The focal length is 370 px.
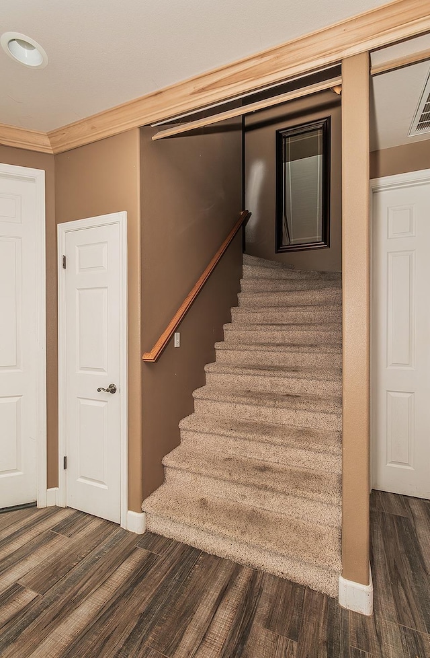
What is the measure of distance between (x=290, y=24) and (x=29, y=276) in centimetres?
220

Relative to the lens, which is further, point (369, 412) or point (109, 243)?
point (109, 243)

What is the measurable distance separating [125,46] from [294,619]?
2783mm

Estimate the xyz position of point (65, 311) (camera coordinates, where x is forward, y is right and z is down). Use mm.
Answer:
(2664, -1078, -124)

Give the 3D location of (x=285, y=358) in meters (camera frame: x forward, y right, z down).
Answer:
(3.07, 0.59, 0.24)

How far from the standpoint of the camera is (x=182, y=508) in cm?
230

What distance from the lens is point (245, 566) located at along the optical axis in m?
2.05

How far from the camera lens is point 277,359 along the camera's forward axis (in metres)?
3.10

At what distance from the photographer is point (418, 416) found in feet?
9.16

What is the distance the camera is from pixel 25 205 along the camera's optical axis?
2.66m

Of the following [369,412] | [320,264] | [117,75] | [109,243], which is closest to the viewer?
[369,412]

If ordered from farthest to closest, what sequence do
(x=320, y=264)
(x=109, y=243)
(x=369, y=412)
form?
(x=320, y=264), (x=109, y=243), (x=369, y=412)

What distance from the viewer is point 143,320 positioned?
2393 mm

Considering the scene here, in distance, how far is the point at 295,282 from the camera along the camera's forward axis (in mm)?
4137

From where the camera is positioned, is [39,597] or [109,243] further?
[109,243]

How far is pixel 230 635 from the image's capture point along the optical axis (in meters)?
1.62

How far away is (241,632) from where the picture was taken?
5.34 feet

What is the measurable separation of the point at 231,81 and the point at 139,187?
2.62ft

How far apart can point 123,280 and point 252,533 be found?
1.69 m

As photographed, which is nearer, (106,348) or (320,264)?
(106,348)

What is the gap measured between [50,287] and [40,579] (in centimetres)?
181

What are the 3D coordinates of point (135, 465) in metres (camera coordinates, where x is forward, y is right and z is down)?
(2.38, -0.51, 0.88)

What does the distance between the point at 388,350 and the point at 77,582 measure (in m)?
2.55
